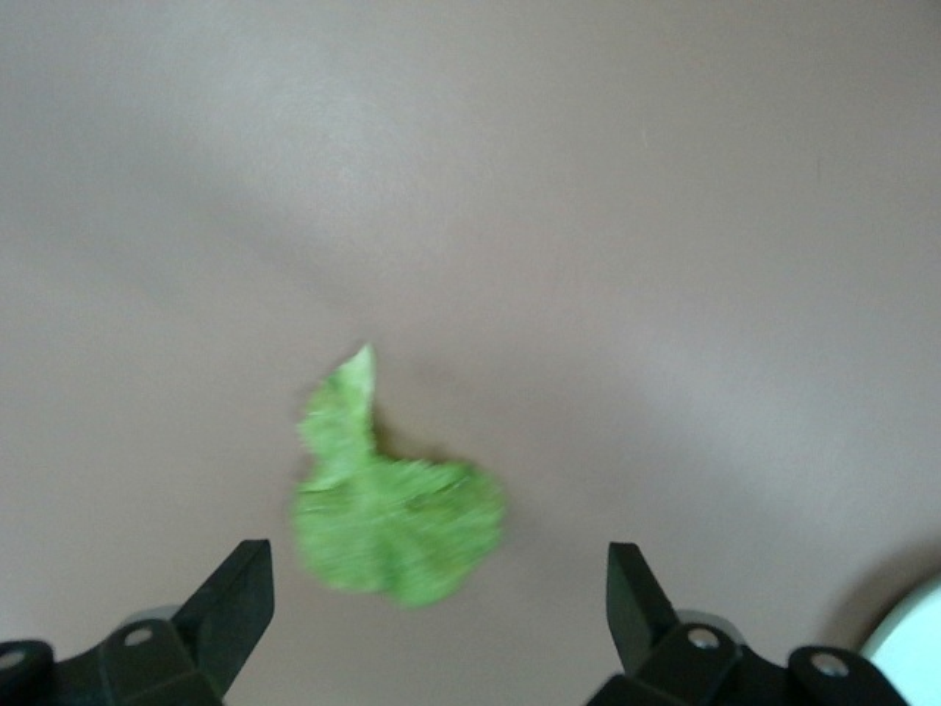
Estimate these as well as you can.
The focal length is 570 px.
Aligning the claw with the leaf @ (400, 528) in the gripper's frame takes 37 mm left and 63 mm down.
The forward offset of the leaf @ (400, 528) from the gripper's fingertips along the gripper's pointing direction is 193 mm.
